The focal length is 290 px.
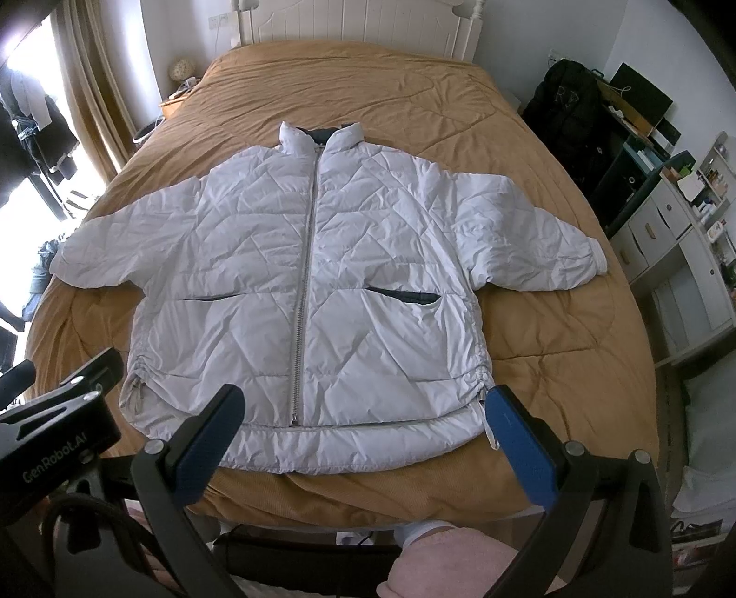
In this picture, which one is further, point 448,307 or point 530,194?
point 530,194

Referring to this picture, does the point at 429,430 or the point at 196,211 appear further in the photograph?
the point at 196,211

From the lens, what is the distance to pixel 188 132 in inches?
26.29

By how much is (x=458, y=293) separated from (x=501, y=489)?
306 millimetres

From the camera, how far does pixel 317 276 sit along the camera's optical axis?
43.9cm

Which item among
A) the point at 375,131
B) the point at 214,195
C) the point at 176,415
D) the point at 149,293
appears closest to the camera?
the point at 176,415

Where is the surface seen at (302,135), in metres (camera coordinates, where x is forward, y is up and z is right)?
(0.597, 0.401, -0.158)

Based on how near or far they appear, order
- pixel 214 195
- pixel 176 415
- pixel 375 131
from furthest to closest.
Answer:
pixel 375 131
pixel 214 195
pixel 176 415

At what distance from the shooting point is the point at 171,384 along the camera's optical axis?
1.009ft

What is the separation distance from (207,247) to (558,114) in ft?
5.76

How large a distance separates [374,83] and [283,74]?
0.41 metres

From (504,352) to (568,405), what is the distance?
0.16 m

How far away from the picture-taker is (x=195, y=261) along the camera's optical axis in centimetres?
43.4

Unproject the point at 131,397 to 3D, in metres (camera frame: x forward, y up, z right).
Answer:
(0.280, -0.139, -0.336)

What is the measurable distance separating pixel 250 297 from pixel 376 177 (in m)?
0.35

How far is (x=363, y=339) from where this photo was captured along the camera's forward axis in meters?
0.38

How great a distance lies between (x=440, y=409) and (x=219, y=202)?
0.55 meters

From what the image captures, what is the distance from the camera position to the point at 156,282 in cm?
39.5

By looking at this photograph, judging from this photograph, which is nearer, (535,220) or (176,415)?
(176,415)

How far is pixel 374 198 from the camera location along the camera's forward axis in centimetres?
52.9

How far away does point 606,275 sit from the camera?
495 millimetres

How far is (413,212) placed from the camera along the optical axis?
1.666ft

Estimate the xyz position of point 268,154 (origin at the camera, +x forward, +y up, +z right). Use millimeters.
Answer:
(569, 337, -231)
